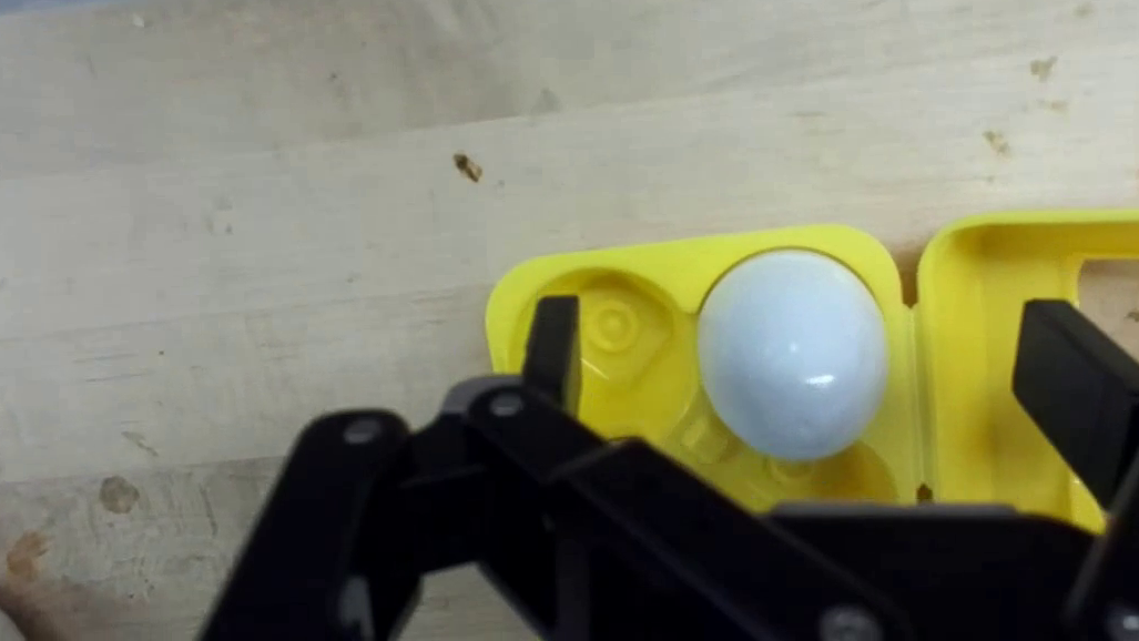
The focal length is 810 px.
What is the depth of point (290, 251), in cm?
23.2
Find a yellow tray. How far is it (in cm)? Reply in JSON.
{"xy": [952, 445], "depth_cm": 21.2}
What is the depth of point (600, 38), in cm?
21.5
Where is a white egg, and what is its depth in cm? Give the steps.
Position in the image: (790, 317)
Edges: (785, 251), (798, 459)
Size in pixels = √((798 − 785)² + (459 − 251)²) = 208 px
Actual size ≈ 4.7 cm
Distance = focal length × actual size ÷ size in pixels = 810 × 4.7 ÷ 208 = 18.3 cm
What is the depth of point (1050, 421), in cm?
14.9
